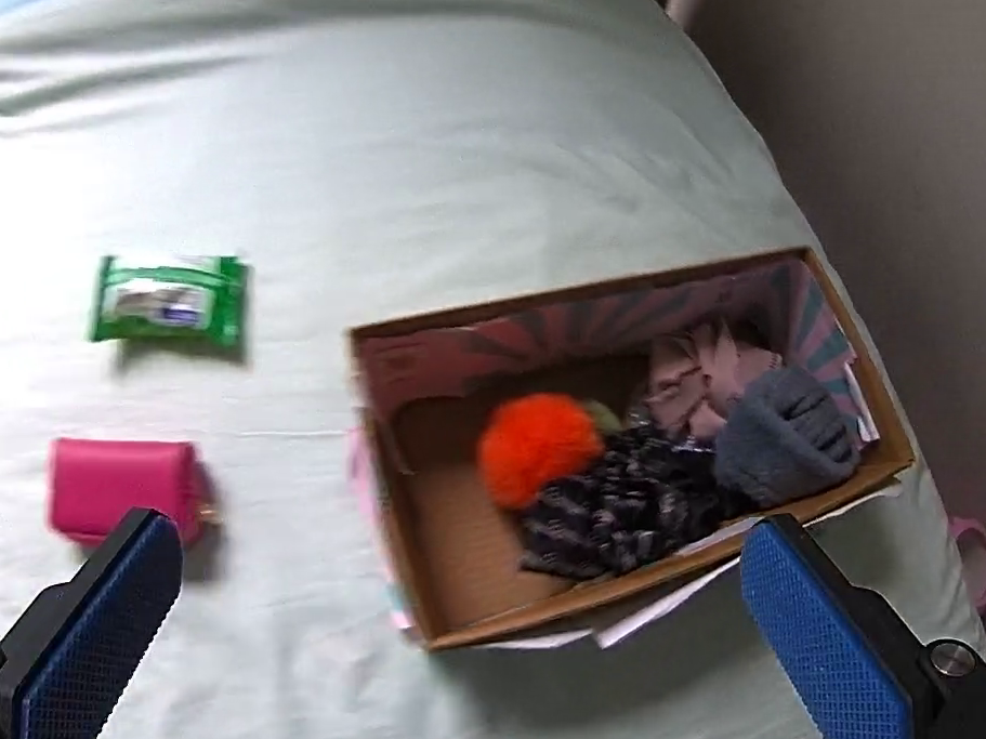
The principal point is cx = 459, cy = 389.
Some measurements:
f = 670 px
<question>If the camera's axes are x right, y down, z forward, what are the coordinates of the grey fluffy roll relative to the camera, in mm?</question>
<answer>(181, 52, 343)</answer>
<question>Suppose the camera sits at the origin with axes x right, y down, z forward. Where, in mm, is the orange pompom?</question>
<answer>(41, 61, 363)</answer>
